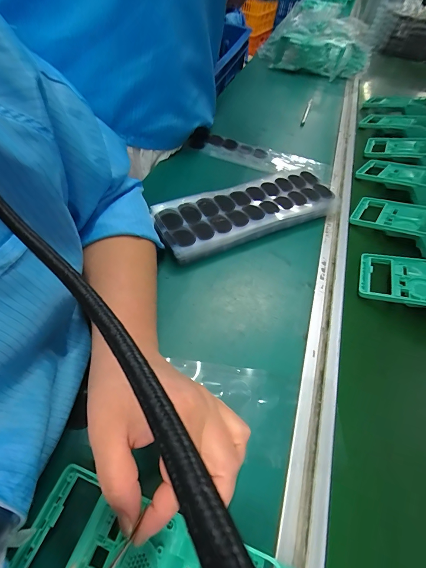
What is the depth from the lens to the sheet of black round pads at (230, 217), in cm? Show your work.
Edges: (163, 242), (327, 187)
Real size across the line of sight ≈ 25.8 cm
Size in the image = √((327 − 163)² + (242 − 187)²) = 173 px
Focal length ≈ 290 px
Distance = focal length × real size ÷ size in the image = 290 × 25.8 ÷ 173 = 43.2 cm
